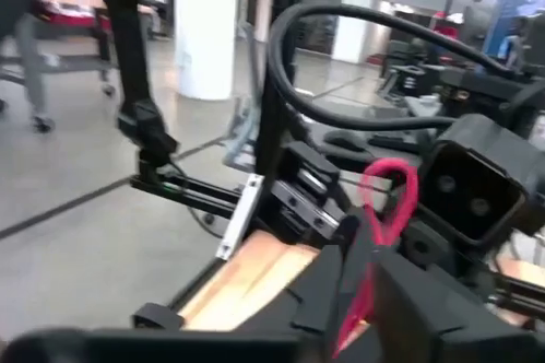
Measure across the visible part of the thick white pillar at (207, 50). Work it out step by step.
Physical size ≈ 60.3 cm
Edges: (176, 50), (234, 50)
Apparent size = 234 - 176 = 58 px
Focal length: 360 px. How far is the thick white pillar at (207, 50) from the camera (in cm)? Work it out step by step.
Distance = focal length × physical size / apparent size = 360 × 60.3 / 58 = 374.3 cm
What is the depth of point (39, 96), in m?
2.689
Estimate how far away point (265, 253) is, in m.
0.596
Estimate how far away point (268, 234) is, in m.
0.646
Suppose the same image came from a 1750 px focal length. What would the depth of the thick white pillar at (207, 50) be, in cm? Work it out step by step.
Distance = focal length × physical size / apparent size = 1750 × 60.3 / 58 = 1819.4 cm
